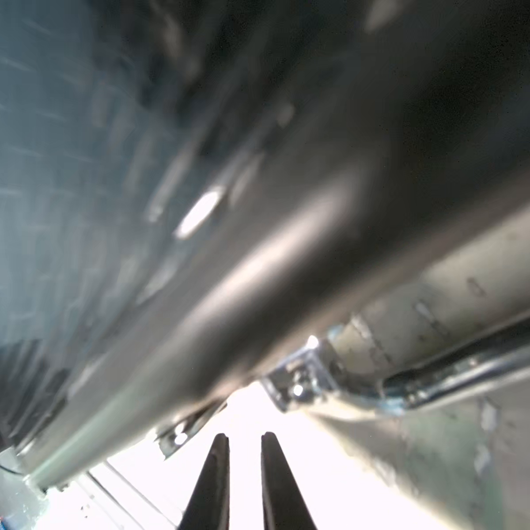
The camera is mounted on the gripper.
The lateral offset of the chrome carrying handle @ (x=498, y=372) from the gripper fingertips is 63 mm to the right.
